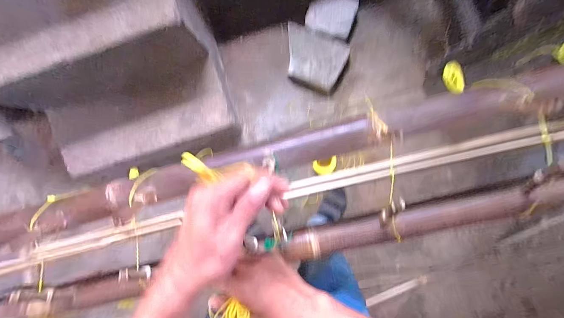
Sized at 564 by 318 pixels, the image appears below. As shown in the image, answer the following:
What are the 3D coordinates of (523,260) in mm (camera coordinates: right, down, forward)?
(1083, 455, 1220)

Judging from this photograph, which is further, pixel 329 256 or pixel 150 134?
pixel 150 134

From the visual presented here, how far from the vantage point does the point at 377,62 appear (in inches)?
47.94

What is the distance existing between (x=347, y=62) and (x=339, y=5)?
9.05 inches

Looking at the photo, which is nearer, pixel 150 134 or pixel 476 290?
pixel 150 134

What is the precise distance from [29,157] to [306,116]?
1.271 metres

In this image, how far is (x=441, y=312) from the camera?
1.276 meters

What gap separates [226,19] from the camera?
1.176m

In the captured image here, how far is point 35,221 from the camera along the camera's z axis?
37.7 centimetres

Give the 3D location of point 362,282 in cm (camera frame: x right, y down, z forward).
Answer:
(34.6, 53.0, 116.4)

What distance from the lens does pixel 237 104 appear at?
4.098 ft

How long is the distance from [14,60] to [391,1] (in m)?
1.382

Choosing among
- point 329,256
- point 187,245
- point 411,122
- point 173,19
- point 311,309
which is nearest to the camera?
point 187,245

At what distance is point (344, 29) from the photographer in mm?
1133

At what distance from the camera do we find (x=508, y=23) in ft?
2.217

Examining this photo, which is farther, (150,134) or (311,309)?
(150,134)

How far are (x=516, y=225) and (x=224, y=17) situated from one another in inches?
59.72

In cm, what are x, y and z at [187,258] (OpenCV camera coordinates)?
(-7.5, 7.9, 21.5)

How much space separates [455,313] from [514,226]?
471mm

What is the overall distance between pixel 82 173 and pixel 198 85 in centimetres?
59.4

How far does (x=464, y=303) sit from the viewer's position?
122.2 centimetres

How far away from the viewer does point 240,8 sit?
1.163 metres

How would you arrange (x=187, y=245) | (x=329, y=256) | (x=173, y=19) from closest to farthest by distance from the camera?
(x=187, y=245), (x=329, y=256), (x=173, y=19)
